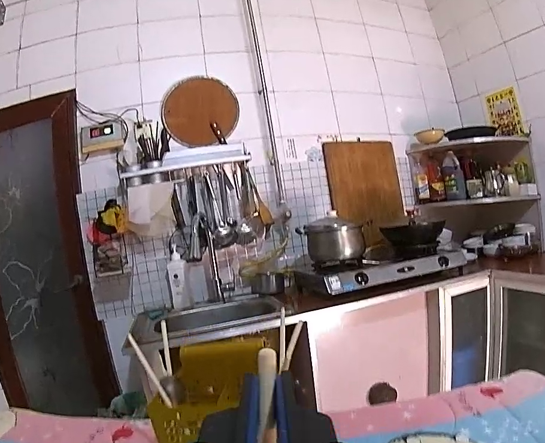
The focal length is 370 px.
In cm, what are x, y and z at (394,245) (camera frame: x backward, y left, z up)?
(-163.8, -56.4, -9.8)

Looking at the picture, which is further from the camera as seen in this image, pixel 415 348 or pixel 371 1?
pixel 371 1

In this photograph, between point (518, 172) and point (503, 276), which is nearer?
point (503, 276)

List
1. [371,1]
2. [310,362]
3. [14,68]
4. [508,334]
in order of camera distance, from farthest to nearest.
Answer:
[371,1]
[14,68]
[508,334]
[310,362]

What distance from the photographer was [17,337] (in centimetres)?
144.0

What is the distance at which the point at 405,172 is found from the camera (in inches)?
79.99

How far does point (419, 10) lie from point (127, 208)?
234.7 cm

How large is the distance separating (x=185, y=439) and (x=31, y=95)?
185.1 centimetres

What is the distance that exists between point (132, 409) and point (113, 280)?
59.9 cm

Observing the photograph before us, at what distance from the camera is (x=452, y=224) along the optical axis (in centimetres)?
204.6

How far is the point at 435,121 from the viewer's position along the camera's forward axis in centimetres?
214.2

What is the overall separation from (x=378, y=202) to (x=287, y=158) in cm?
54.4

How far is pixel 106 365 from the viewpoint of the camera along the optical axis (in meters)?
1.538

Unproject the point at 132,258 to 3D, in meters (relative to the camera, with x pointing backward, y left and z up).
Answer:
(-1.607, 0.641, -0.156)

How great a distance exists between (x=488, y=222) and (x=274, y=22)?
1.707 metres

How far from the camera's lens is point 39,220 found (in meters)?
1.513

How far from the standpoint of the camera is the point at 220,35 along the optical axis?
5.879 feet

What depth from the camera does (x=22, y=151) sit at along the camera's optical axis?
4.928 ft

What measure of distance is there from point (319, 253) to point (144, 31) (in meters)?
1.443

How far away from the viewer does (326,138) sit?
6.267ft

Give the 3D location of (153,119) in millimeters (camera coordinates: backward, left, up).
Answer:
(-1666, 562, 504)

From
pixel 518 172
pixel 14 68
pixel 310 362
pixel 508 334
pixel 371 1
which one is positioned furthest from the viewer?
pixel 371 1

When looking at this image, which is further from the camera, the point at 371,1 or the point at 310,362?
the point at 371,1
